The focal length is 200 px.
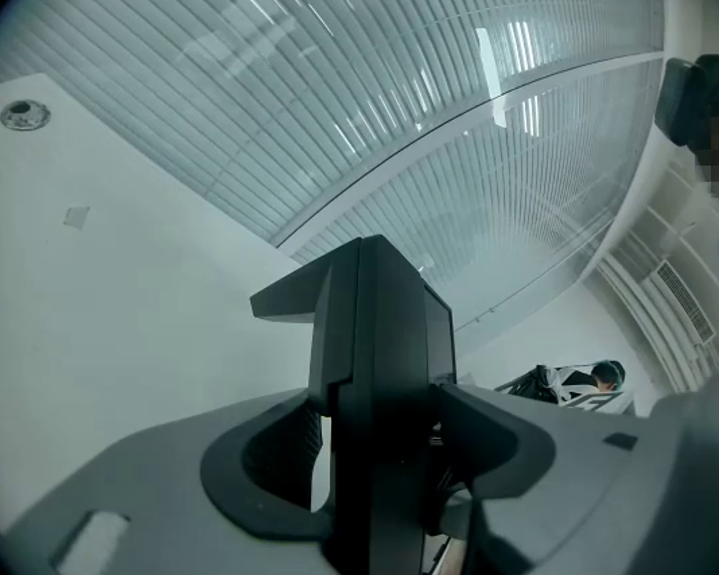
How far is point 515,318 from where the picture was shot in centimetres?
148.2

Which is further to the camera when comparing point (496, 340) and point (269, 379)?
point (496, 340)

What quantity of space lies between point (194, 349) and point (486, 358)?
2200 mm

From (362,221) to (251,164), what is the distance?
23.5 cm

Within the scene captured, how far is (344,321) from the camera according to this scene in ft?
0.318

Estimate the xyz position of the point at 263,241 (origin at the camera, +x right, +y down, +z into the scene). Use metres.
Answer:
(-0.179, -0.085, 0.358)

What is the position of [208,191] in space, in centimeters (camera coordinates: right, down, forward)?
(-24.9, -15.5, 27.7)

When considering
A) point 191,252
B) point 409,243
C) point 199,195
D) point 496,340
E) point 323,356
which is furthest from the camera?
point 496,340

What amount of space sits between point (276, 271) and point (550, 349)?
243.9cm

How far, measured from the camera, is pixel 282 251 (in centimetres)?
38.4

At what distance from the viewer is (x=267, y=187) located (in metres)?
0.311

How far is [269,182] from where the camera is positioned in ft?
1.004

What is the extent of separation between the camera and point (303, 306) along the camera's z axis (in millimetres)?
127

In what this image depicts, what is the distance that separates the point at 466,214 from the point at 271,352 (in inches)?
21.20

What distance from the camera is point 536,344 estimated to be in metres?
1.578

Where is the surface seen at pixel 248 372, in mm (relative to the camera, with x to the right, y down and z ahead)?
(-135, 101, 221)

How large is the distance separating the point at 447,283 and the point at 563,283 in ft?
5.536

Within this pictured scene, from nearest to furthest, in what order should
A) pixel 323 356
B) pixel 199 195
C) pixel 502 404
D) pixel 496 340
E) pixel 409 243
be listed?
1. pixel 502 404
2. pixel 323 356
3. pixel 199 195
4. pixel 409 243
5. pixel 496 340

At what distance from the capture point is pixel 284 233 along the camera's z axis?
377mm

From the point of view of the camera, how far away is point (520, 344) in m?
1.645

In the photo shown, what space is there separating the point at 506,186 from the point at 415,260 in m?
0.331

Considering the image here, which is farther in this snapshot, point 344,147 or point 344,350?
point 344,147

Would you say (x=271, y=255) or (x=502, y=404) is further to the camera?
(x=271, y=255)
